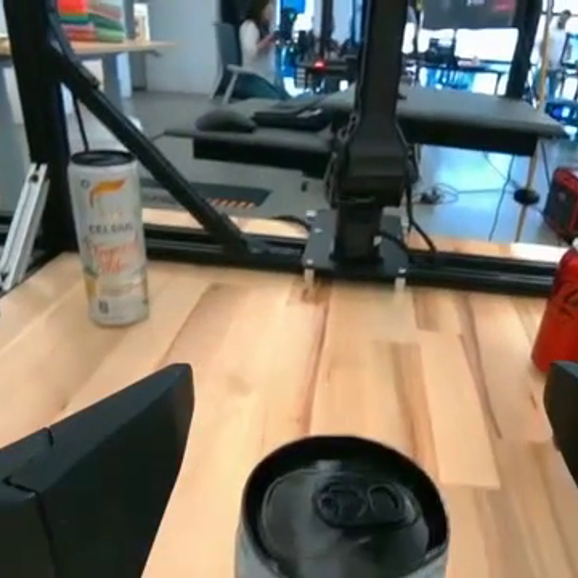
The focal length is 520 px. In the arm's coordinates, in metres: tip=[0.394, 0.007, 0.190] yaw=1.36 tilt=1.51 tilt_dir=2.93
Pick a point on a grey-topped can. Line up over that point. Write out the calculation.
Grey-topped can: pixel (344, 512)
Where the gripper would land: (352, 541)
Offset right in the image ≈ -0.003 m
Offset up in the image ≈ 0.008 m
Image right, in the arm's axes = (cos(yaw), sin(yaw)) = (cos(1.36), sin(1.36)) = (0.209, 0.978)
Image up, in the arm's axes = (-sin(yaw), cos(yaw)) = (-0.978, 0.209)
Move = offset right * image right + offset up * image up = -0.003 * (0.209, 0.978) + 0.008 * (-0.978, 0.209) = (-0.008, -0.001) m
New position = tip + move = (0.394, 0.007) + (-0.008, -0.001) = (0.386, 0.006) m
Length of the move = sqrt((-0.008)^2 + (-0.001)^2) = 0.008 m
Already lined up (within 0.02 m)? 0.008 < 0.02, so yes
